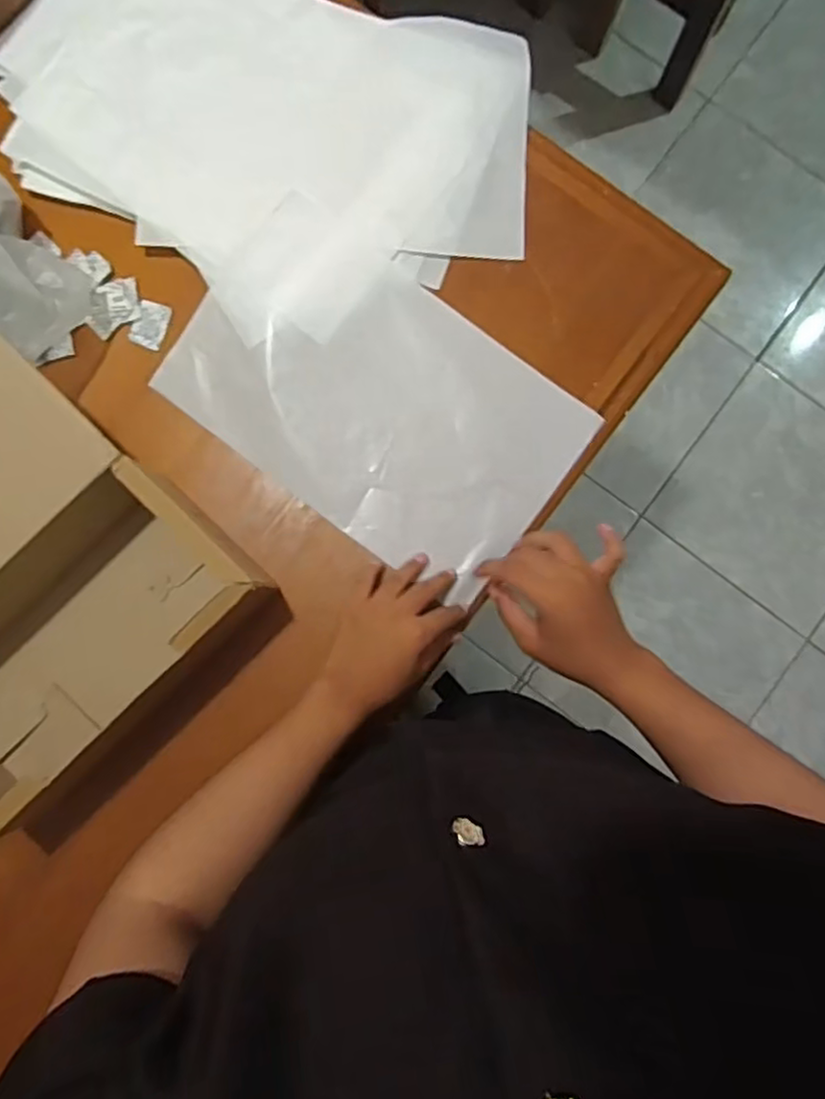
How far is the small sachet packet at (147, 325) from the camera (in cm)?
61.4
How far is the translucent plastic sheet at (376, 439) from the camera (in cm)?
59.5
